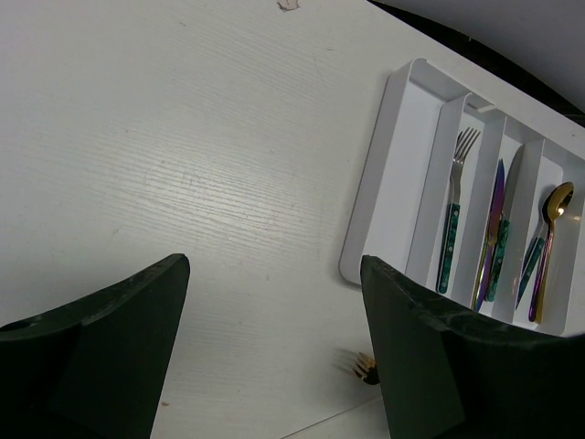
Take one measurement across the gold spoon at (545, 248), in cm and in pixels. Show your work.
Physical size: about 20.0 cm
Opposite edges: (528, 317), (562, 183)
Size in the image = sqrt((562 - 528)^2 + (317 - 183)^2) = 138 px
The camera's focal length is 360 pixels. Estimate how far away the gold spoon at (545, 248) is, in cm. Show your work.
Distance = focal length * physical size / size in the image = 360 * 20.0 / 138 = 52.2 cm
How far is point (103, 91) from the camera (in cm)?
32.6
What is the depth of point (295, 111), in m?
0.395
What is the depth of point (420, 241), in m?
0.435
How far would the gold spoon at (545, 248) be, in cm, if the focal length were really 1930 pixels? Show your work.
Distance = focal length * physical size / size in the image = 1930 * 20.0 / 138 = 279.7 cm
